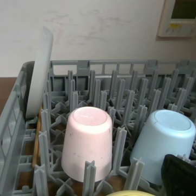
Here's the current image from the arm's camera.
[request] Checking: how far is the pink cup at x=87, y=142 from my camera right now in inches?
[reply] approx. 8.5 in
[request] Of point x=140, y=97 and point x=116, y=31, which one is farther from the camera?
[reply] point x=116, y=31
[request] nearer the camera? point x=81, y=95 or point x=173, y=65
[reply] point x=81, y=95
